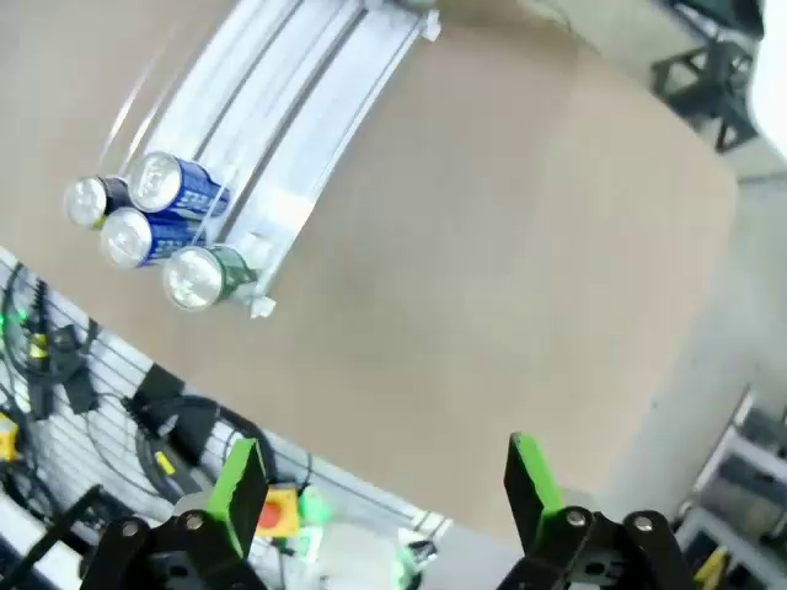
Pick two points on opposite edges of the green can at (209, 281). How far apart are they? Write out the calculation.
True size ≈ 4.6 cm
Edge pixels: (208, 247), (211, 305)
Apparent size = √((211 − 208)² + (305 − 247)²) = 58 px
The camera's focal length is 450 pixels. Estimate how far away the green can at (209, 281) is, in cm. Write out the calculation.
Depth = focal length × true size ÷ apparent size = 450 × 4.6 ÷ 58 = 35.7 cm
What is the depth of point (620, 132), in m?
0.468
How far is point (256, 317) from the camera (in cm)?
48.0
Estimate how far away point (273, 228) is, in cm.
46.0
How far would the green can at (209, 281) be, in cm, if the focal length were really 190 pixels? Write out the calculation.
Depth = focal length × true size ÷ apparent size = 190 × 4.6 ÷ 58 = 15.1 cm
